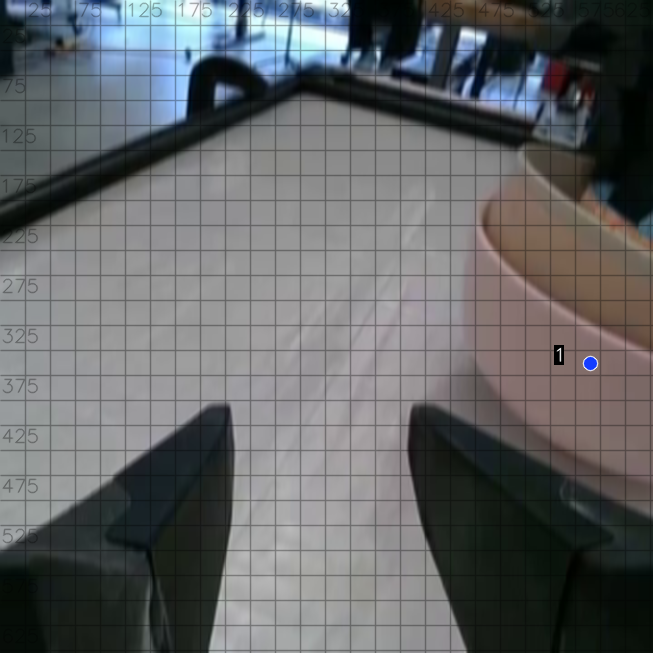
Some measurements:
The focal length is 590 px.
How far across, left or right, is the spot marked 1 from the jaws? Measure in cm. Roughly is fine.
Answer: right by 11
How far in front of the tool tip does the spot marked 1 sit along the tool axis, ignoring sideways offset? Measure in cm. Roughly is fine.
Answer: 10
